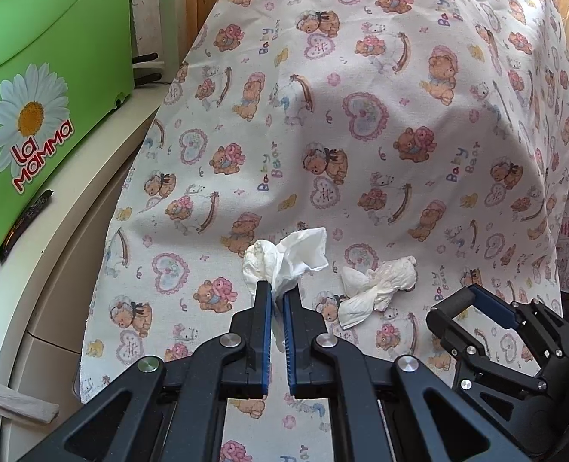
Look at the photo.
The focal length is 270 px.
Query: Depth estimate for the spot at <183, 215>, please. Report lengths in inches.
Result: approximately 7.8 inches
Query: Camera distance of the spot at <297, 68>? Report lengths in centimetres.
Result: approximately 17.4 centimetres
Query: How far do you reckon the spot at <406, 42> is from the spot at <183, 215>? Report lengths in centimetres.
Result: approximately 22.5 centimetres
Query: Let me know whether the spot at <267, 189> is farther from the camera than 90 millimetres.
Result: yes
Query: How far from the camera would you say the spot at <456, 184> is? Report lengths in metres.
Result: approximately 0.181 metres
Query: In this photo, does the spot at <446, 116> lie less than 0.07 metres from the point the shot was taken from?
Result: no
